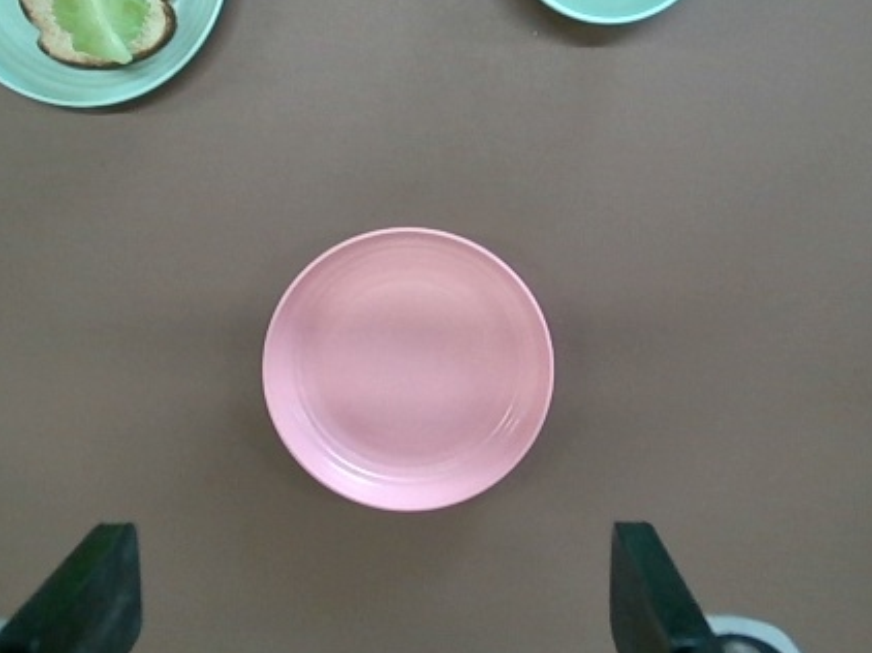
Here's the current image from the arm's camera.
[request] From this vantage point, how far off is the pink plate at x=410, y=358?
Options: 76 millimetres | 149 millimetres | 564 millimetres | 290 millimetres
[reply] 564 millimetres
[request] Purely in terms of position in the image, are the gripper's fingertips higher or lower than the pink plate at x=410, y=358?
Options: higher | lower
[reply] lower
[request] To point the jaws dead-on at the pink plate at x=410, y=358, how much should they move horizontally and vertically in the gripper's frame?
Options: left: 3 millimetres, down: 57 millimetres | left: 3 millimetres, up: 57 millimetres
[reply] left: 3 millimetres, down: 57 millimetres
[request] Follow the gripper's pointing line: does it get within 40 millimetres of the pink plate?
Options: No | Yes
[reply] No
